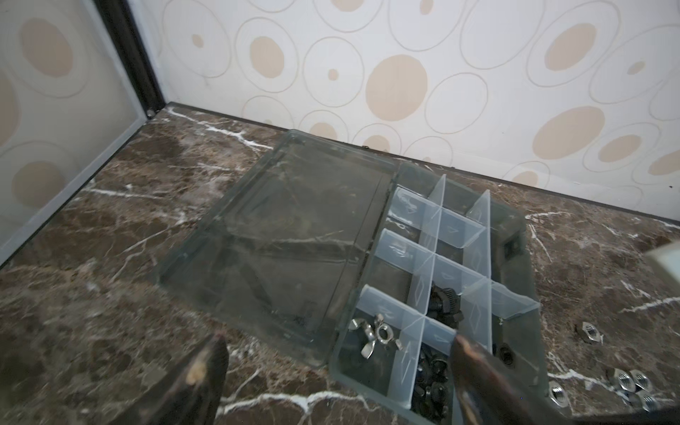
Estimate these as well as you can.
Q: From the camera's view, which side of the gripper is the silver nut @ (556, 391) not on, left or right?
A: left
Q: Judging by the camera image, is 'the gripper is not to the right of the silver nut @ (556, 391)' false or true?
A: true
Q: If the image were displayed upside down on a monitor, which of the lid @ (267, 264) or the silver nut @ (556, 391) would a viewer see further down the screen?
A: the lid
